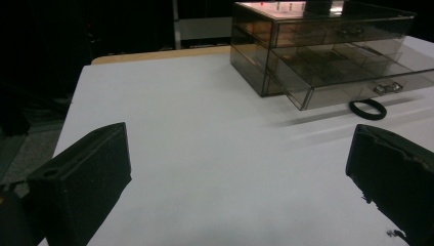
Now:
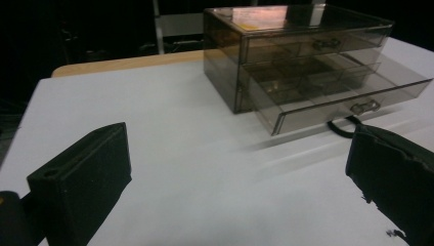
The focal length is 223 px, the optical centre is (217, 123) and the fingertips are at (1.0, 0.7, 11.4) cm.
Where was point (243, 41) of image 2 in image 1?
[273, 27]
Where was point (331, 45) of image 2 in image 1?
[354, 33]
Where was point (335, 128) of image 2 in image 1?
[358, 110]
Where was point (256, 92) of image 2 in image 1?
[284, 74]
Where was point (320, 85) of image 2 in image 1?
[343, 72]
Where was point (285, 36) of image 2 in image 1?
[312, 23]
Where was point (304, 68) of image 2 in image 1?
[327, 57]
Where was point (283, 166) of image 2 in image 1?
[309, 140]
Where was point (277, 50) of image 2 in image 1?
[304, 37]
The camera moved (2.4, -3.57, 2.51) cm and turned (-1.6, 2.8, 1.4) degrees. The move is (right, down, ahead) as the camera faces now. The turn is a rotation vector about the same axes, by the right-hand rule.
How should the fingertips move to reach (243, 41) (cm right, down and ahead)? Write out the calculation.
Match in image 1: (273, 27)
Lens distortion: small
Without the rotation = (273, 27) rotated by (1.6, -2.8, -1.4) degrees = (260, 19)
Shift in y = 19 − 41 = -22 px
Pixels from centre = 19 − 123 = -104 px
Depth = (focal length × move down − pixels from centre × move ahead) / shift = (223 × (-3.57) − (-104) × 2.51) / (-22) = (-796.11 − (-261.04)) / (-22) = -535.07 / (-22) = 24.3 cm
Right of the camera = (x − centre x) × depth / focal length = (243 − 217) × 24.3 / 223 = 2.8 cm
Down from the camera = (y − centre y) × depth / focal length = (41 − 123) × 24.3 / 223 = -8.9 cm
Offset = (right, down, depth) − fingertips = (2.8, -8.9, 24.3) − (1.0, 0.7, 11.4) = (1.8, -9.6, 12.9) cm
Would closing now pinch that exact spot? no
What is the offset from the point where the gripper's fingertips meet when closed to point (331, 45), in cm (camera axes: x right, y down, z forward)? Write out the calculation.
Match in image 1: (354, 33)
Lens distortion: small
Without the rotation = (354, 33) rotated by (1.6, -2.8, -1.4) degrees = (339, 25)
Shift in y = 25 − 45 = -20 px
Pixels from centre = 25 − 123 = -98 px
Depth = (focal length × move down − pixels from centre × move ahead) / shift = (223 × (-3.57) − (-98) × 2.51) / (-20) = (-796.11 − (-245.98)) / (-20) = -550.13 / (-20) = 27.5 cm
Right of the camera ≈ 14.2 cm
Down from the camera ≈ -9.7 cm
Offset = (right, down, depth) − fingertips = (14.2, -9.7, 27.5) − (1.0, 0.7, 11.4) = (13.2, -10.4, 16.1) cm
Would closing now pinch that exact spot? no
